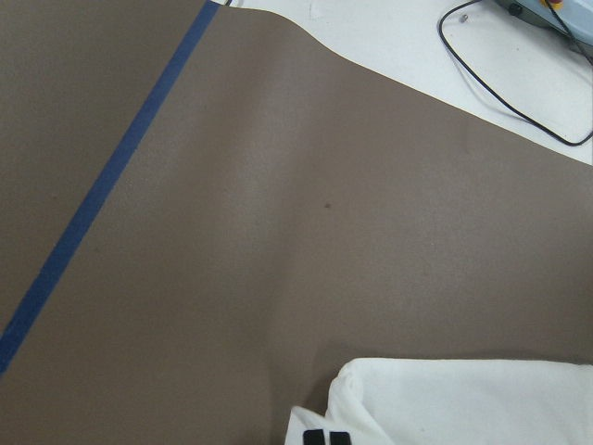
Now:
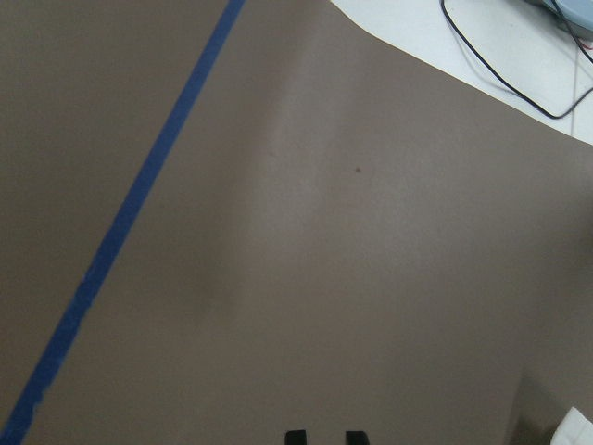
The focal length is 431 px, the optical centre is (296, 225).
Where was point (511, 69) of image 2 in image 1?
[520, 94]
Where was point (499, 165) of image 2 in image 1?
[497, 196]
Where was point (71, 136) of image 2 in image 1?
[4, 177]
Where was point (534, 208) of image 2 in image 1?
[540, 244]
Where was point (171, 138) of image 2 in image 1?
[115, 176]
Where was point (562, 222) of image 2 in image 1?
[577, 260]
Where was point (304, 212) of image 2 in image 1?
[263, 255]
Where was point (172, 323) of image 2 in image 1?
[98, 386]
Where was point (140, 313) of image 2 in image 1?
[61, 375]
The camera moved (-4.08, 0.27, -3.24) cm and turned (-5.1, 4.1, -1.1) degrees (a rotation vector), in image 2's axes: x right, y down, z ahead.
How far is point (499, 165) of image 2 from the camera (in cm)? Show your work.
In image 1: (497, 196)
Lens distortion: small
With the camera's turn undone = (497, 196) rotated by (5.1, -4.1, 1.1) degrees = (463, 162)
Parallax in x = 463 - 499 = -36 px
Pixels from centre = 463 - 296 = 167 px
Depth = (focal length · move right - pixels from centre · move ahead) / parallax = (431 · (-4.08) - 167 · (-3.24)) / (-36) = (-1758.48 - (-541.08)) / (-36) = -1217.4 / (-36) = 33.8 cm
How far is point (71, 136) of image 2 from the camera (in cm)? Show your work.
In image 1: (4, 177)
Lens distortion: small
With the camera's turn undone = (4, 177) rotated by (5.1, -4.1, 1.1) degrees = (-47, 128)
Parallax in x = -47 - 71 = -118 px
Pixels from centre = -47 - 296 = -343 px
Depth = (focal length · move right - pixels from centre · move ahead) / parallax = (431 · (-4.08) - (-343) · (-3.24)) / (-118) = (-1758.48 - 1111.32) / (-118) = -2869.8 / (-118) = 24.3 cm
